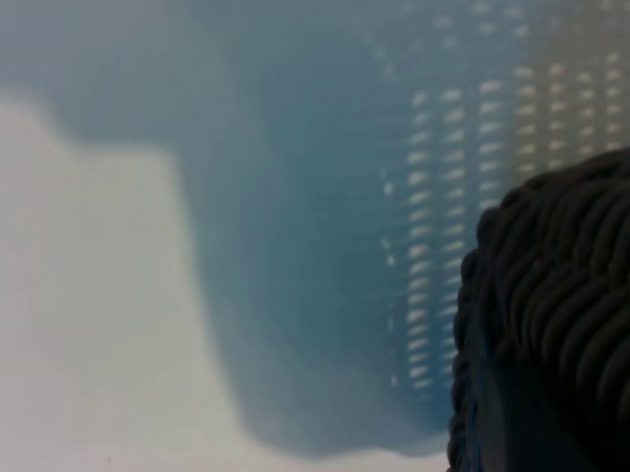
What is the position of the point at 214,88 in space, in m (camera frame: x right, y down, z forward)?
(-0.028, -0.035, 0.132)

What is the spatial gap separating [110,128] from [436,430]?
18.2 cm

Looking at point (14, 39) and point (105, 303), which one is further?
point (105, 303)

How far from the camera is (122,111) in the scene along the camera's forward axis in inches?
5.02

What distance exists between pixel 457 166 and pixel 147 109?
96 millimetres

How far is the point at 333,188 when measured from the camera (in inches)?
6.13

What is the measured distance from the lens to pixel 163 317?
0.155 meters

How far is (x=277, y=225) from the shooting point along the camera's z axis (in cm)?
15.5

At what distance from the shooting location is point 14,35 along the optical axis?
11.4 cm

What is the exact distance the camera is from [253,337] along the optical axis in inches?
6.72

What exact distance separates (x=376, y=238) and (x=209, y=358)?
0.223 feet

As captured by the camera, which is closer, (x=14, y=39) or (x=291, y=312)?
(x=14, y=39)

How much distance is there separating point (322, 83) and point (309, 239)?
0.159ft

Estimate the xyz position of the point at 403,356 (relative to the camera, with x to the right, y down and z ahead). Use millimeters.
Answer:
(32, 52, 198)

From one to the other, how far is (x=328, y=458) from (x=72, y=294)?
12.2 cm

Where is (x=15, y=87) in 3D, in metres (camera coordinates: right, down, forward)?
(-0.070, -0.031, 0.117)

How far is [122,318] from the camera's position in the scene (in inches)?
5.95

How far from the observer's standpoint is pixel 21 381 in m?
0.150

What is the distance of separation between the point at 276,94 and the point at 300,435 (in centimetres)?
13.0

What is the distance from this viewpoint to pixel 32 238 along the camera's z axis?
5.27 inches

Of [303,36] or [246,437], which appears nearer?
[303,36]
